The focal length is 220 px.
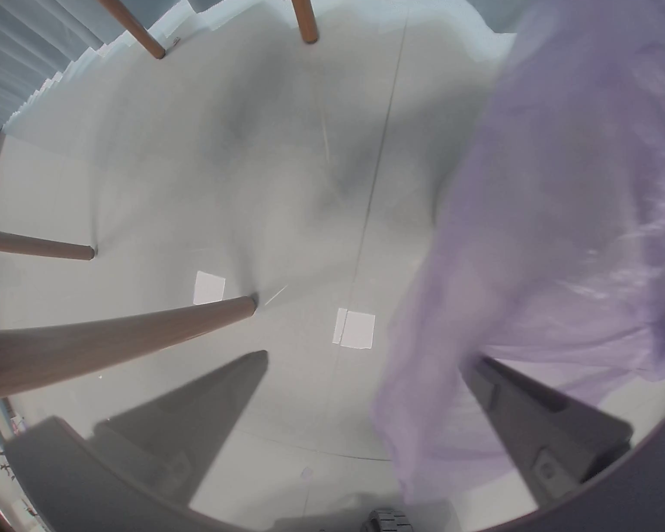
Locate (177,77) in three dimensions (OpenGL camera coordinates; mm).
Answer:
(-282, 314, -266)

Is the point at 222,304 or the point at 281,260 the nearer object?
the point at 222,304

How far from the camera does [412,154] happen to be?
0.839 ft

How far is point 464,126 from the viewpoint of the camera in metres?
0.24

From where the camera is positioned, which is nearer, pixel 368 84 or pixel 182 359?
pixel 368 84

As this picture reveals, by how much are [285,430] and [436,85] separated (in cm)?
56.0

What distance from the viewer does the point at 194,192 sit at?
0.28 m

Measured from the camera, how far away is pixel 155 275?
0.30m

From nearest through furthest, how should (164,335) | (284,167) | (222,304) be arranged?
(164,335) → (222,304) → (284,167)

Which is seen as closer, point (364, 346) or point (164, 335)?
point (164, 335)

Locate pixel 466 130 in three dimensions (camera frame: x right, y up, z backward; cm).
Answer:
(18.6, 18.9, -24.5)

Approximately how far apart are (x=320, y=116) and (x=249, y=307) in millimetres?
264

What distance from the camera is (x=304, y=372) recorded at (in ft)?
0.95

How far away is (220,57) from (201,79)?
50 mm

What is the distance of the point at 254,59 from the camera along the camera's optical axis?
0.846 ft

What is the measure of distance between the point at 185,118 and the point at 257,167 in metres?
0.17

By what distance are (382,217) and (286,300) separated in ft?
0.52

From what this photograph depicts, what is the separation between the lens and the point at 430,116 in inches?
9.76

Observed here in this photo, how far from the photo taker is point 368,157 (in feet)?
0.85

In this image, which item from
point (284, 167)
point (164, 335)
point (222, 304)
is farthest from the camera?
point (284, 167)

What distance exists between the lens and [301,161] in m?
0.27

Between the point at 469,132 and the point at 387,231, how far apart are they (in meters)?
0.19

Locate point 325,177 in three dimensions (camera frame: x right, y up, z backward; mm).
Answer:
(-10, 110, -268)
